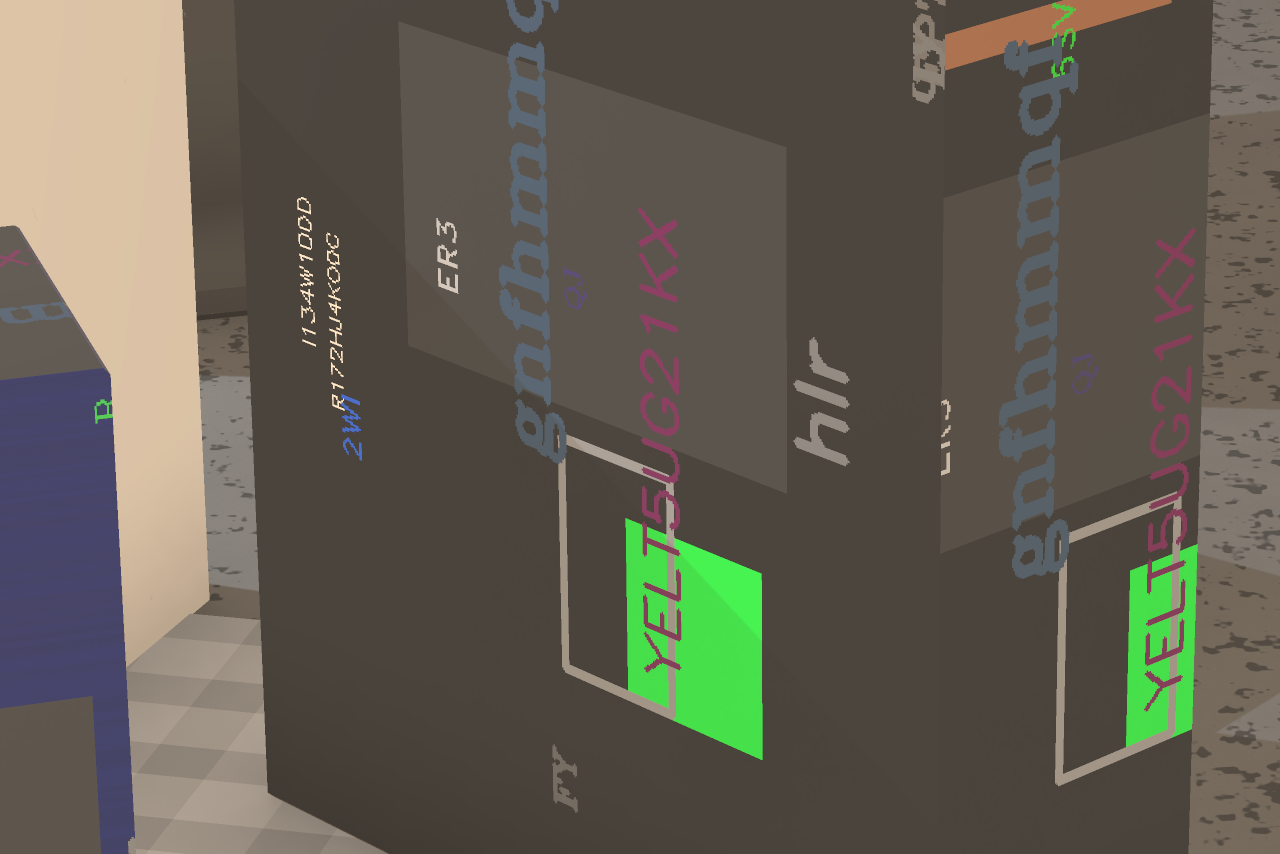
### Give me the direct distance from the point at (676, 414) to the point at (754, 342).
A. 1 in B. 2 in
A. 1 in

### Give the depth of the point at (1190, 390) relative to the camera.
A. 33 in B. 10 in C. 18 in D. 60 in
A. 33 in

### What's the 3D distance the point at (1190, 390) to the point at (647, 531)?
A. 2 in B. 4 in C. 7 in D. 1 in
B. 4 in

